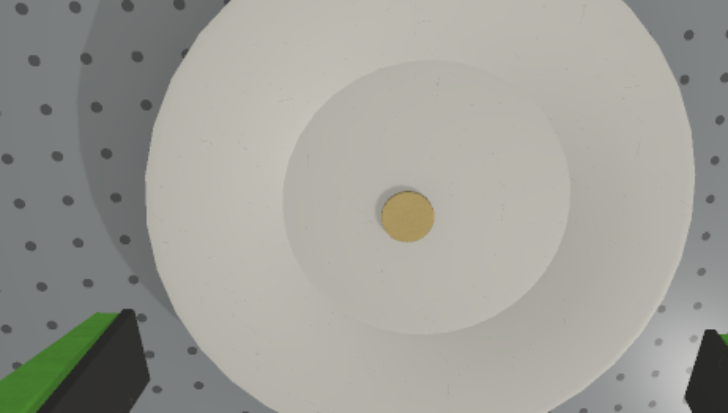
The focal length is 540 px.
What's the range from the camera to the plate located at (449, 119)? About 18.3cm from the camera.
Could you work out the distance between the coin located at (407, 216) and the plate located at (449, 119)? I'd say 3.8cm.
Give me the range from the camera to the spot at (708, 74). Its depth is about 17.9cm.
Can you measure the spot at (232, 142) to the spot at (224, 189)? Looks like 1.6cm.
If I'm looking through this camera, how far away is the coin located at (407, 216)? Roughly 19.3cm.
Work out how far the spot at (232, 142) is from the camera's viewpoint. 18.0cm from the camera.
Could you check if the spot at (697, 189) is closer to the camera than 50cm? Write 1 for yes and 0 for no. 1
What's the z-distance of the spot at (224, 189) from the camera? 18.5cm from the camera.
